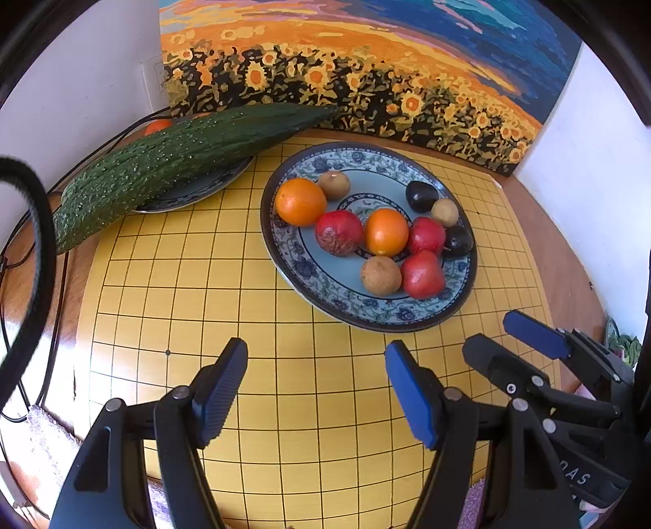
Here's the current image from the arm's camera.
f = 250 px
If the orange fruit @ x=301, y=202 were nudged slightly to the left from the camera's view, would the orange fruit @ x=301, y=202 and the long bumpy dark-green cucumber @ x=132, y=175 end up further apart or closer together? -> closer together
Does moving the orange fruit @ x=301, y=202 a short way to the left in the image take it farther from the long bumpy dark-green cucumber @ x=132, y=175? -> no
